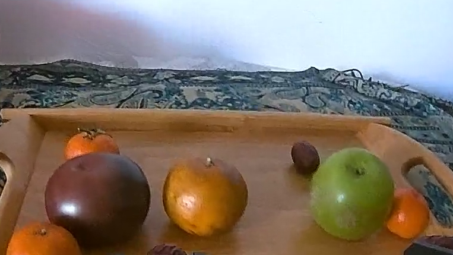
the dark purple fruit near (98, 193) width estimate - 0.064m
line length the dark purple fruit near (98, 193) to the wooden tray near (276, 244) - 0.121m
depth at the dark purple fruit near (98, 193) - 0.255m
